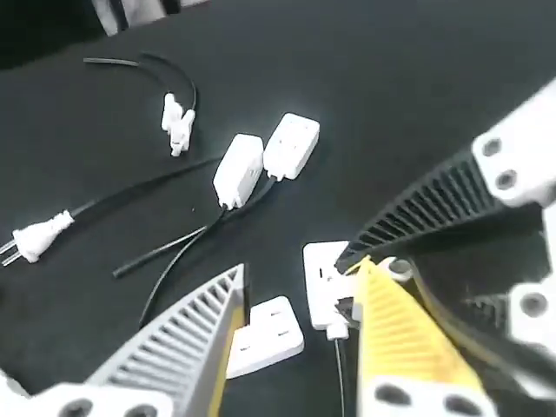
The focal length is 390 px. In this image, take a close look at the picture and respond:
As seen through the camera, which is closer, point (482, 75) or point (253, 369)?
point (253, 369)

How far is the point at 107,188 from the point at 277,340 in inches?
8.40

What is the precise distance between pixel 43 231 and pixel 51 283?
42 mm

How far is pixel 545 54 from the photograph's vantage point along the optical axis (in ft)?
1.157

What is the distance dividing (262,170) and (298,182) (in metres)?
0.031

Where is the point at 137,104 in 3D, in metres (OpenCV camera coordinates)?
(-0.141, -0.107, 0.397)

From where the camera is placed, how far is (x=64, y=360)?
0.886 feet

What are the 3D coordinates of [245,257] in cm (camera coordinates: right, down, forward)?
(-2.4, 3.5, 29.1)

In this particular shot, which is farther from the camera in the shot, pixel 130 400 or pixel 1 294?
pixel 1 294

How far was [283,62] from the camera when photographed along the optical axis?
0.399 meters

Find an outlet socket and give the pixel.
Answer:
(323,281)

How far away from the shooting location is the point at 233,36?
43.6cm

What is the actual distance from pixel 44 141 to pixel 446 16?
16.53 inches

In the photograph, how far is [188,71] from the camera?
412mm

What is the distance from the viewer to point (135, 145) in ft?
1.202

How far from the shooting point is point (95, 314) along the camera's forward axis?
287 mm

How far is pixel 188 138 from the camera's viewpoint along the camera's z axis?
345 mm

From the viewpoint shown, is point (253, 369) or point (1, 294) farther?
point (1, 294)
